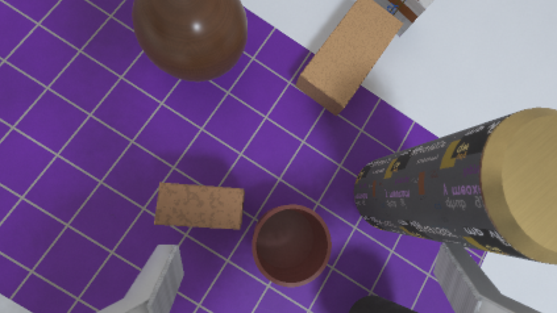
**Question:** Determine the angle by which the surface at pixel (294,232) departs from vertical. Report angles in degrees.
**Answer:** Roughly 90 degrees.

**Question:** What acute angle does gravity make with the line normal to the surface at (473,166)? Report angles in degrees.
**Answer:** Roughly 90 degrees.

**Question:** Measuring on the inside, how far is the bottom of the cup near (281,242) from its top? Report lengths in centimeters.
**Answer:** Roughly 3.5 centimeters.

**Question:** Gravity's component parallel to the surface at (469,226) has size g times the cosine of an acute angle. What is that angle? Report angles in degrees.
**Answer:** Roughly 0 degrees.

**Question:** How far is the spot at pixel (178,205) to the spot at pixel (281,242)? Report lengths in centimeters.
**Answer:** Roughly 8.0 centimeters.

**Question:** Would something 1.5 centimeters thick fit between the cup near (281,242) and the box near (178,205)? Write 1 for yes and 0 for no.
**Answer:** 0

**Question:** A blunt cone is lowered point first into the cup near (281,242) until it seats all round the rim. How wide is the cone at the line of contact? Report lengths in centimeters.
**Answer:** Roughly 4.1 centimeters.

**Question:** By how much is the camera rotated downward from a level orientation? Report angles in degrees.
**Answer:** Roughly 80 degrees.

